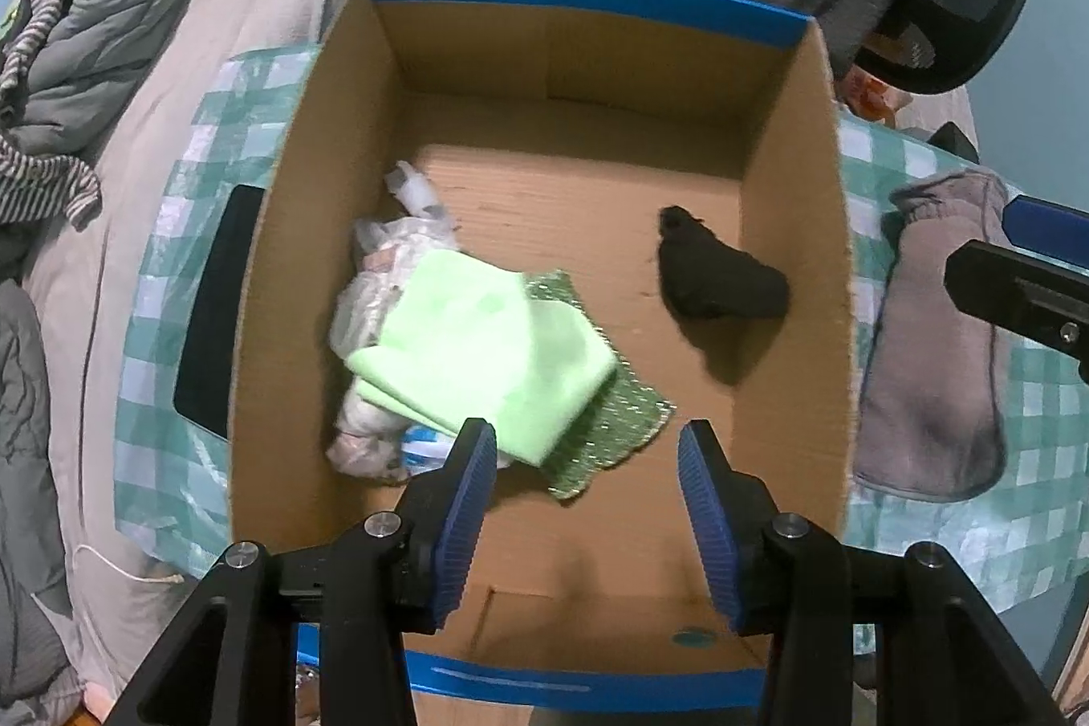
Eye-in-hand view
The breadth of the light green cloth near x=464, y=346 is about 10 cm.
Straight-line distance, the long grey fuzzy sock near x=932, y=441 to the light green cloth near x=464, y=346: 27 cm.
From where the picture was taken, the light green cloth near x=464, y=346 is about 21 cm away.
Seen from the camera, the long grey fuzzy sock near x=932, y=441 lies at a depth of 23 cm.
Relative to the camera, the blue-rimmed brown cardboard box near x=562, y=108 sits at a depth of 29 cm.
